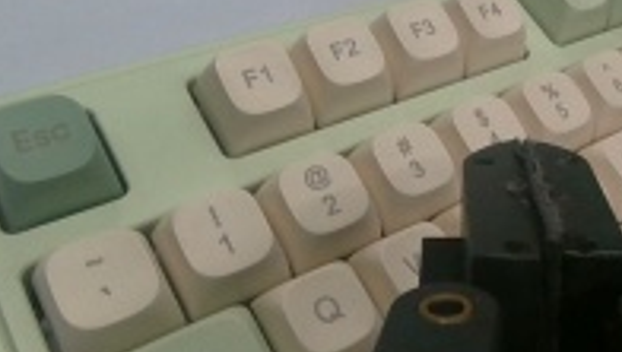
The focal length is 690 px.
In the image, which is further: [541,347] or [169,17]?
[169,17]

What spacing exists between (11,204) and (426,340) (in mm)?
80

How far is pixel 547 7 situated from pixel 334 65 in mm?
62

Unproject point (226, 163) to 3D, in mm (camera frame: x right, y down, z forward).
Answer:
(-15, -2, 134)

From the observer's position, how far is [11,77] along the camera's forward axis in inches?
7.13

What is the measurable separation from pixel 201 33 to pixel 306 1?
33mm

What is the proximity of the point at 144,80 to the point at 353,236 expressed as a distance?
5.2 cm

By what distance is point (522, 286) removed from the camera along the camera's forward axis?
0.243ft

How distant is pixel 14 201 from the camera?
0.395 ft

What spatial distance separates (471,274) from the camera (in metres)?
0.077

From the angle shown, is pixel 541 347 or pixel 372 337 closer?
pixel 541 347

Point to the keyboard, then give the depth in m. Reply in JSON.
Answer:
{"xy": [296, 61], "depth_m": 0.141}

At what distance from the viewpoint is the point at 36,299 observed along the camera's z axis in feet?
0.390

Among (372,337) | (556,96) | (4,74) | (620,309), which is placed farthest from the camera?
(4,74)

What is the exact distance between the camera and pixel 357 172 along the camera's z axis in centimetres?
13.2

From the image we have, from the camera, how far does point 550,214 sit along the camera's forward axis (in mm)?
78

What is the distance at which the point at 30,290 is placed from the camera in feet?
0.391

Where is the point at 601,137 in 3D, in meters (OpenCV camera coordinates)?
(0.066, -0.009, 0.147)
